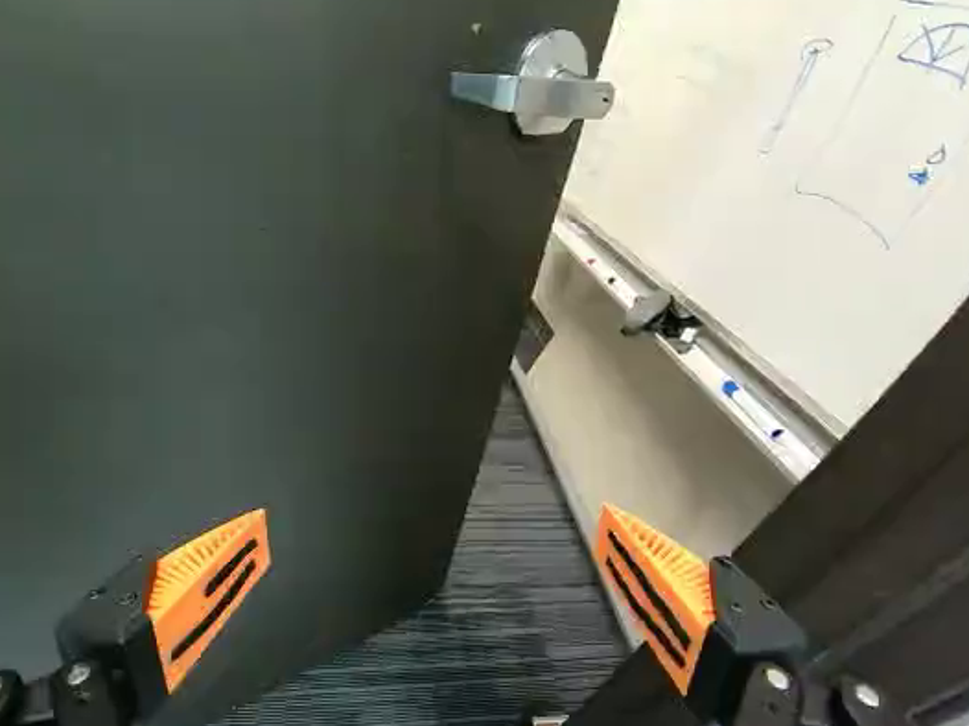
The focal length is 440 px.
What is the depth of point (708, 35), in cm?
79.0
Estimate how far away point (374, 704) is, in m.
0.857
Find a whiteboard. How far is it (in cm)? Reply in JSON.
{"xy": [789, 159], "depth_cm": 63.6}
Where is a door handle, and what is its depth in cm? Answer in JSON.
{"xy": [551, 91], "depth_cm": 34.3}
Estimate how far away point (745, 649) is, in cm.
10.7
